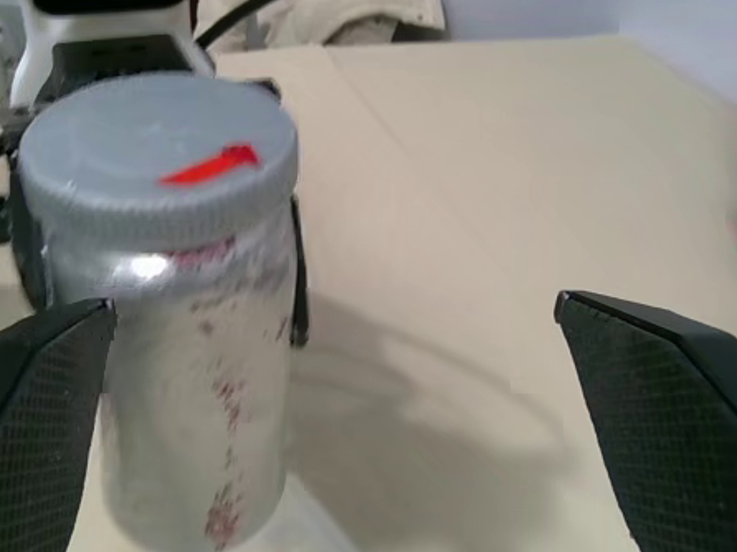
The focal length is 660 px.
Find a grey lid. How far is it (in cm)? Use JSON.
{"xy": [98, 154], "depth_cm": 10.8}
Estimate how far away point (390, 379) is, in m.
0.336
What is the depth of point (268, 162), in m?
0.109
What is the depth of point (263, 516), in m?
0.144
